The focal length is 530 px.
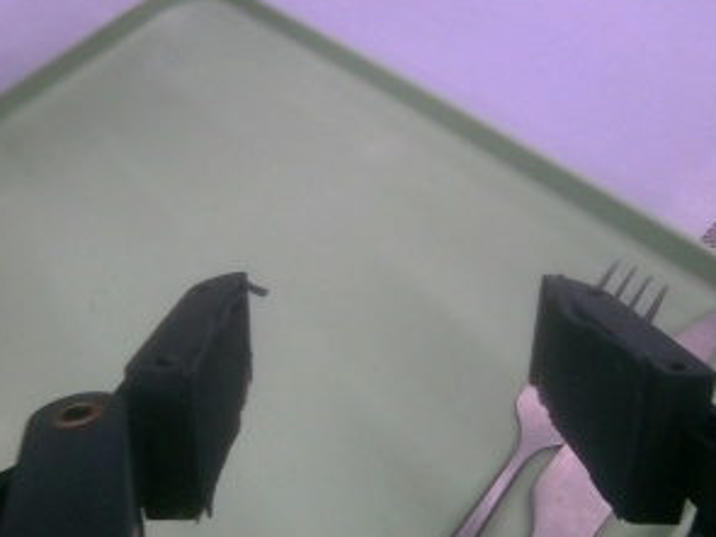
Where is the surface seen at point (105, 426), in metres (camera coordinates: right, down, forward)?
(-0.031, 0.019, 0.063)

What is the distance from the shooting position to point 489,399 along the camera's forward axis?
183 millimetres

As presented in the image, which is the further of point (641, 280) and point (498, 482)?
point (641, 280)

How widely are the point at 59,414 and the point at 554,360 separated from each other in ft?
0.253

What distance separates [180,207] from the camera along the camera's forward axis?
250 mm

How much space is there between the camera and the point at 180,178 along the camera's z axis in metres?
0.259

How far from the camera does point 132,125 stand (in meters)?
0.285

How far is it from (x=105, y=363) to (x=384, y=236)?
12.7cm

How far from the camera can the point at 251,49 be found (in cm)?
30.1

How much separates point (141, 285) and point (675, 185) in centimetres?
22.8

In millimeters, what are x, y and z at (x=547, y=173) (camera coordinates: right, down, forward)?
(78, -39, 219)

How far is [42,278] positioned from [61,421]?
0.685ft

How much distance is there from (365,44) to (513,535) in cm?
24.8

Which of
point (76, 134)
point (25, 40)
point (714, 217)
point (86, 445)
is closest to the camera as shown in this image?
point (86, 445)

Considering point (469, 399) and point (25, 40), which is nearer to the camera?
point (469, 399)

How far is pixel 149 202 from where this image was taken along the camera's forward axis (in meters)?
0.254

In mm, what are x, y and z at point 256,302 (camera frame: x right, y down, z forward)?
(-42, 14, 217)

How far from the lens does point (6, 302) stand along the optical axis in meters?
0.237

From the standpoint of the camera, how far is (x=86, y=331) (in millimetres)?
222

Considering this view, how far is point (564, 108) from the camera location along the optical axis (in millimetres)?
247

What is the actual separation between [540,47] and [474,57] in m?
0.033

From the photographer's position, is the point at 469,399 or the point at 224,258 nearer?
the point at 469,399

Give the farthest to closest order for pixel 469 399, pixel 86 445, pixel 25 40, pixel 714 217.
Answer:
1. pixel 25 40
2. pixel 714 217
3. pixel 469 399
4. pixel 86 445
